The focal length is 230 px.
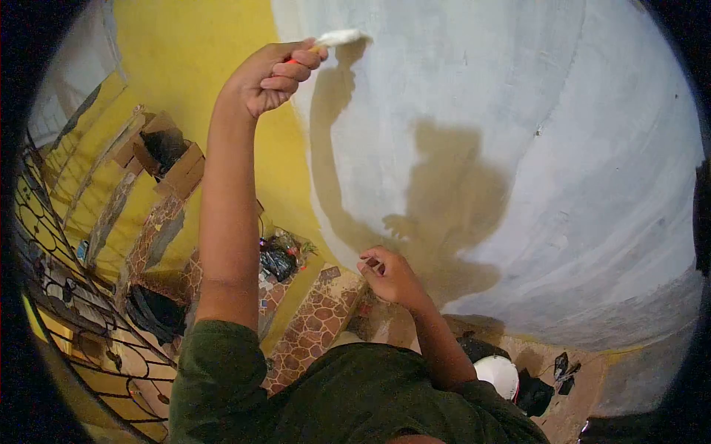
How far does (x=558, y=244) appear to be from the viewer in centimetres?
43.0

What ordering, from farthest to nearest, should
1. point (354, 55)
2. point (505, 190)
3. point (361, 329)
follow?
point (361, 329)
point (505, 190)
point (354, 55)

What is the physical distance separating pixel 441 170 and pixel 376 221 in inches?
13.48

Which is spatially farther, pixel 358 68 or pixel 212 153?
pixel 358 68

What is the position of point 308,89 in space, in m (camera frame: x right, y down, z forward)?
(-0.118, -0.275, 0.419)

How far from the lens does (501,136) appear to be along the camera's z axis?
32.1 cm

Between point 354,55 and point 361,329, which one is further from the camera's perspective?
point 361,329

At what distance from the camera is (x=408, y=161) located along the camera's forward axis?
0.483 m

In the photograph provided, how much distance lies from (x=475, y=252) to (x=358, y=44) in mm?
653

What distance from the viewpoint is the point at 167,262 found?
0.874 m

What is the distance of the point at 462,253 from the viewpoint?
69.4 cm

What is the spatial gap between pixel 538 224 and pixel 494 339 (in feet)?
4.288

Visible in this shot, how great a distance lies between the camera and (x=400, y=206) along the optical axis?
0.638m

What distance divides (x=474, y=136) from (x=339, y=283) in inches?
49.43

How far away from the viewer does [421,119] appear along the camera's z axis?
378 millimetres

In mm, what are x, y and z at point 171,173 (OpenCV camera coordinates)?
(-1129, -263, 955)

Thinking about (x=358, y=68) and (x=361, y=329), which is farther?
(x=361, y=329)

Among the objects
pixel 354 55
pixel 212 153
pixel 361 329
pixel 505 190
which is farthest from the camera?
pixel 361 329

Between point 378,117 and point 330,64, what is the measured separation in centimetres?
14.3

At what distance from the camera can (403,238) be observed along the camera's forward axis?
77.0cm

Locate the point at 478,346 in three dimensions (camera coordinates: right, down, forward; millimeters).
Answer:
(591, 664, 930)

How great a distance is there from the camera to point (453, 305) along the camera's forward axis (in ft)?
3.687

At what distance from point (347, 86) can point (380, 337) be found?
4.831 feet
